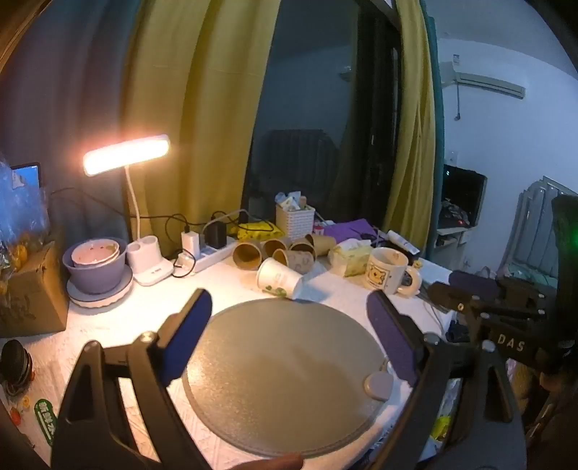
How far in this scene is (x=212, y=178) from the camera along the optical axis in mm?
530

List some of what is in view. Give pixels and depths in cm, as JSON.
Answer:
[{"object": "white paper cup", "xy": [279, 278], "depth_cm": 42.6}, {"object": "round grey mat", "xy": [285, 372], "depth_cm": 27.0}]

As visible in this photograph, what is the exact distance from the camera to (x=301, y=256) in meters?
0.510

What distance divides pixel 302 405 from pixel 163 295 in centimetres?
34.1

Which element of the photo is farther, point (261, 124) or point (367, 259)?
point (261, 124)

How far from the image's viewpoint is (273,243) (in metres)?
0.571

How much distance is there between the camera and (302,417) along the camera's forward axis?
0.202 metres

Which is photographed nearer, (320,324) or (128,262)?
(320,324)

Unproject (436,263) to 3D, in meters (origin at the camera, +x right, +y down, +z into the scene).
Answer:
(1.062, 0.210, 1.303)

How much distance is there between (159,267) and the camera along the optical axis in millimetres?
465

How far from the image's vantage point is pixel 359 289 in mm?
490

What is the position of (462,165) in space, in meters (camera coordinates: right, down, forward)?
(1.612, -0.630, 1.495)

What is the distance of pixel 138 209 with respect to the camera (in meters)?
0.408

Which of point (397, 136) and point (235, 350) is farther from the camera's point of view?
point (397, 136)

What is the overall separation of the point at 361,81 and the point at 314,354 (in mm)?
1382

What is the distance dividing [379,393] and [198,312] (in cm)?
27.7

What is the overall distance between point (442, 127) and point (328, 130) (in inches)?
28.03

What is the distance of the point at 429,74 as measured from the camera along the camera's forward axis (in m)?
0.868
